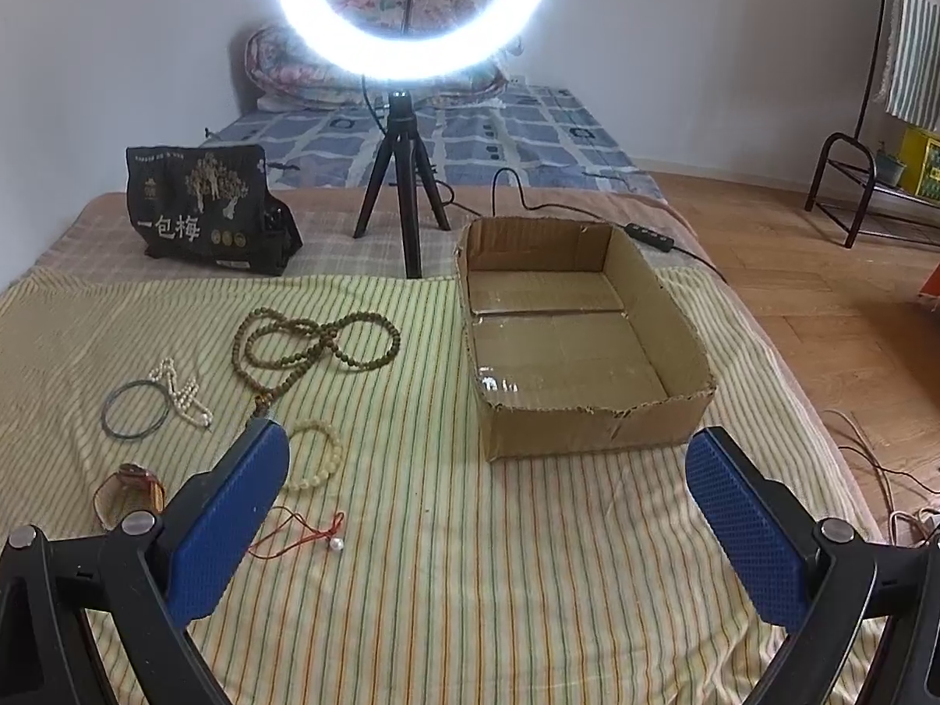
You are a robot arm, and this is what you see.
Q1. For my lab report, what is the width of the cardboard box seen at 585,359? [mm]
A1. 192 mm

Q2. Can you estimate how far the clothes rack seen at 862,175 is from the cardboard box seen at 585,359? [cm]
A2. 180.7 cm

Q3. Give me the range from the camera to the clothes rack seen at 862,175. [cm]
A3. 142.6 cm

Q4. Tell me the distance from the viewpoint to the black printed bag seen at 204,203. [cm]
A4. 48.1 cm

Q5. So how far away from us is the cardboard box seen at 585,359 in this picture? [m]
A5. 0.407 m

